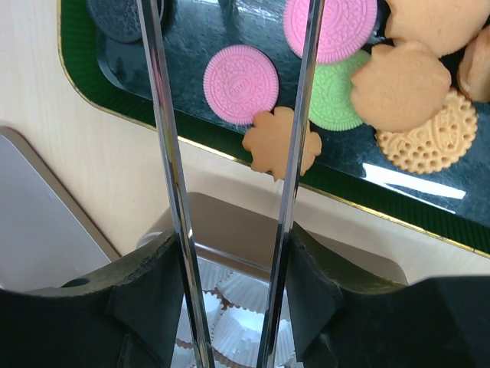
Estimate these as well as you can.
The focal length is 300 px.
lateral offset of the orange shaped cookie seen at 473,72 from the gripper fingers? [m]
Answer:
Something like 0.105 m right.
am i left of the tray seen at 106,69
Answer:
no
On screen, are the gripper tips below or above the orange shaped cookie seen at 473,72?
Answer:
The gripper tips appear below the orange shaped cookie seen at 473,72 in the shot.
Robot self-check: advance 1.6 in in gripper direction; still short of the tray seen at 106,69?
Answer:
yes
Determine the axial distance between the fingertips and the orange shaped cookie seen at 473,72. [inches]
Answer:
1.6 in along the approach axis.
